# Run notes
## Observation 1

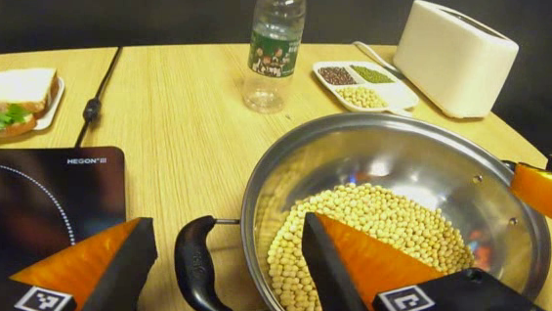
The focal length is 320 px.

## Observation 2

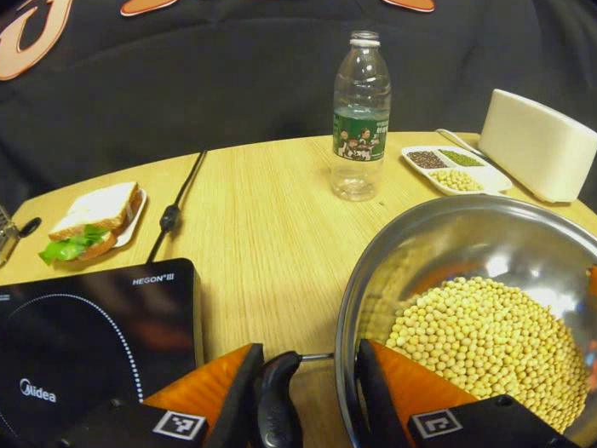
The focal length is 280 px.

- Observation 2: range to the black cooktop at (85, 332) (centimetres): 12.6
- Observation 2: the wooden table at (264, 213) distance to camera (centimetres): 29.7
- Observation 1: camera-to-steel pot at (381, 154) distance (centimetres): 29.6
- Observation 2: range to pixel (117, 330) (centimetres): 13.2
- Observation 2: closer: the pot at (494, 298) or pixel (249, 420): pixel (249, 420)
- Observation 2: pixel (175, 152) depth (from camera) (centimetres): 44.1
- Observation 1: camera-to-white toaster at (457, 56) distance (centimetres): 39.5
